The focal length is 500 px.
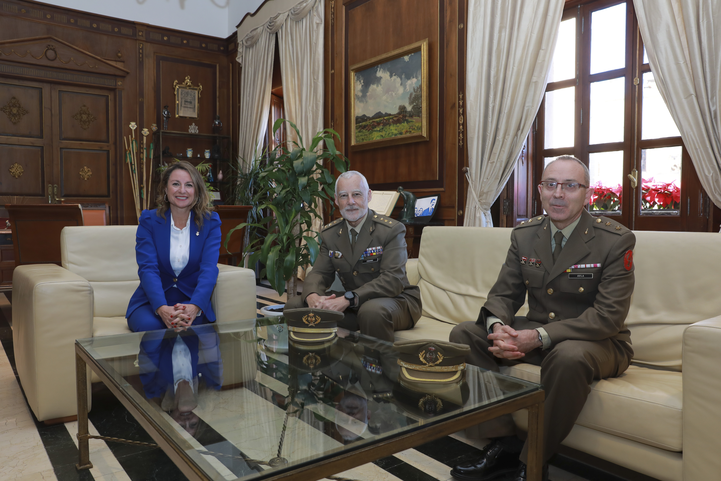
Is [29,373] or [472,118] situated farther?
[472,118]

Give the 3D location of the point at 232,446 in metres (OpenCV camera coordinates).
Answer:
(-0.24, 0.39, 0.95)

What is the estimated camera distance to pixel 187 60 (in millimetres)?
7191

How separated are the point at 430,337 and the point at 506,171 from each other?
1.82 meters

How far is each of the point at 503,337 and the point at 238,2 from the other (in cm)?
701

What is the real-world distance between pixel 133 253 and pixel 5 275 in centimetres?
359

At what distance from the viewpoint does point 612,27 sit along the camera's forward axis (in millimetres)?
3268

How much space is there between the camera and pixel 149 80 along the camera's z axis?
6918 mm

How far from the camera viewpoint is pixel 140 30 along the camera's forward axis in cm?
682

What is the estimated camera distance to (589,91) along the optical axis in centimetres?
343

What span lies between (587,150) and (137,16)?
6163 mm

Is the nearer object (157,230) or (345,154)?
(157,230)

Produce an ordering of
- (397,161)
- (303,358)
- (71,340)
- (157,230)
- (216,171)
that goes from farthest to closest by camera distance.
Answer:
(216,171) > (397,161) > (157,230) > (71,340) > (303,358)

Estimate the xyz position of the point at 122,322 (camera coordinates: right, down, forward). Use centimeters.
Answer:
(-112, 39, 237)

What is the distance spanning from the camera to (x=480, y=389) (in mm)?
1224

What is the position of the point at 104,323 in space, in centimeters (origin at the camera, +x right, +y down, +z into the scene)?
(-119, 38, 234)

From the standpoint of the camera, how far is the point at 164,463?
1.73m

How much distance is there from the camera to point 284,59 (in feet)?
19.6

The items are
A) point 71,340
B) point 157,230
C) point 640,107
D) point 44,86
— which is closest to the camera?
point 71,340

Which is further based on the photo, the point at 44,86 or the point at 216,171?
the point at 216,171

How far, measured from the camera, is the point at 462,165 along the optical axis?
401cm

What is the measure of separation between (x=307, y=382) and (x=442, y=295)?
1355 millimetres

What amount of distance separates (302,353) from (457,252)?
1181 millimetres
